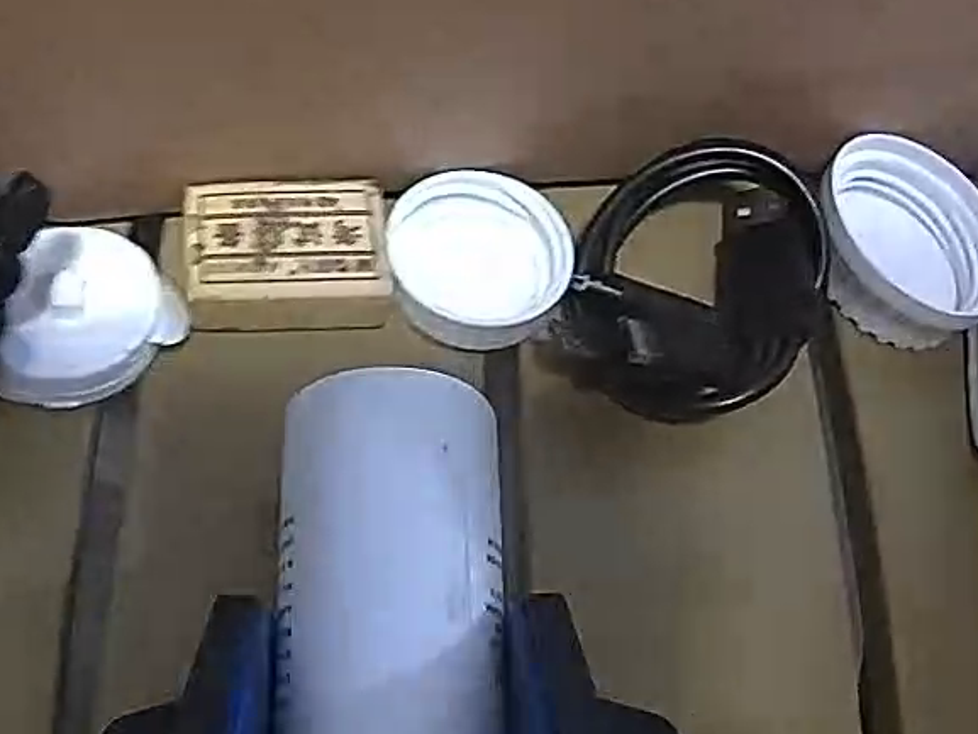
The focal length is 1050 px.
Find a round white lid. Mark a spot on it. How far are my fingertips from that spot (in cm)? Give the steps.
Where the fingertips would meet: at (382, 633), depth ≈ 13.1 cm
Round white lid: at (97, 309), depth ≈ 14.8 cm
Forward = object depth - fingertip depth = 14.8 - 13.1 = 1.7 cm
Right of the fingertips ≈ -4.1 cm
Down from the fingertips ≈ -4.2 cm
Distance = sqrt(forward^2 + right^2 + down^2) = sqrt(1.7^2 + (-4.1)^2 + (-4.2)^2) = 6.1 cm
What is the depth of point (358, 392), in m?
0.13
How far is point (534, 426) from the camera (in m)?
0.16
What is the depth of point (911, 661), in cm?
14.7
